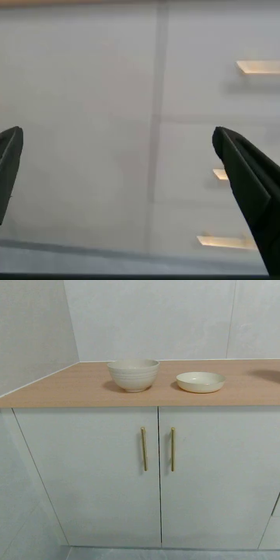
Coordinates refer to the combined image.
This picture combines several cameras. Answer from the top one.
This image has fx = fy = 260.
> Estimate, in the real 3D scene, the distance from pixel (40, 151) to pixel (87, 61).
26.1 cm
> How far away does pixel (99, 100) sit from the point where this was shot?
52.3 cm
> quick check: pixel (38, 148) or pixel (279, 52) closer to cam?
pixel (279, 52)
> Which one is farther, camera-wise: pixel (40, 151) or pixel (87, 61)?
pixel (40, 151)
> Tell me if pixel (136, 226) is nearer to the camera than 100 cm. Write 1 for yes and 0 for no.
1
> Estimate depth: pixel (65, 166).
62.6 cm
> Say how far pixel (38, 148) is from pixel (65, 166).
8.1 cm
